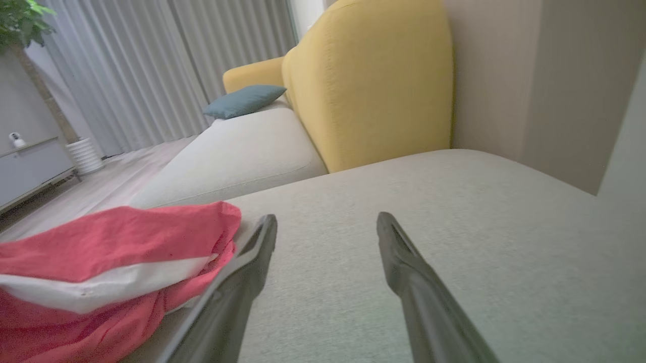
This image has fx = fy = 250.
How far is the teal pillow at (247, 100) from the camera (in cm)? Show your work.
True span ≈ 53.6 cm
Endpoints: (209, 115), (282, 87)
Span in pixels = √((282 - 209)² + (115 - 87)²) = 78 px
Distance from the camera = focal length · true span / span in pixels = 250 · 53.6 / 78 = 171.8 cm
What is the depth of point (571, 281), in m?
0.197
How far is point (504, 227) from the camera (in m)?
0.259
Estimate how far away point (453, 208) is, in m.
0.301
